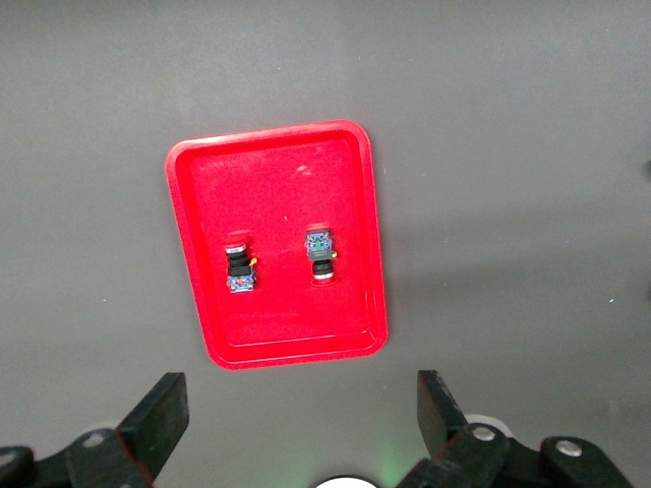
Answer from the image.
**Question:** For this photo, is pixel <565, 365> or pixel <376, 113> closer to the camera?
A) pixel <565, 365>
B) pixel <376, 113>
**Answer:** B

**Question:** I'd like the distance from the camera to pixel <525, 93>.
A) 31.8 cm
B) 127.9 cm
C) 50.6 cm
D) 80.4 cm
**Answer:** C

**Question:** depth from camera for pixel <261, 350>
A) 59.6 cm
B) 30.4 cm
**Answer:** A

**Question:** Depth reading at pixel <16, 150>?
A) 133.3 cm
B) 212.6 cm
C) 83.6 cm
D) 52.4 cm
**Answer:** D

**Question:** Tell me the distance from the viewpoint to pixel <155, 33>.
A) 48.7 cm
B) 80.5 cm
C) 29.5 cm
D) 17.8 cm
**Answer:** A

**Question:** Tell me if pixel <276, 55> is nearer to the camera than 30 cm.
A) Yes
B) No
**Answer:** B

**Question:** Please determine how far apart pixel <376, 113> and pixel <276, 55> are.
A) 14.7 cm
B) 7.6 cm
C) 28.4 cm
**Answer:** A

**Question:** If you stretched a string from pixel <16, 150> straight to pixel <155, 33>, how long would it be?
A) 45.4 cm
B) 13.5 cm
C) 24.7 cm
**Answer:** C

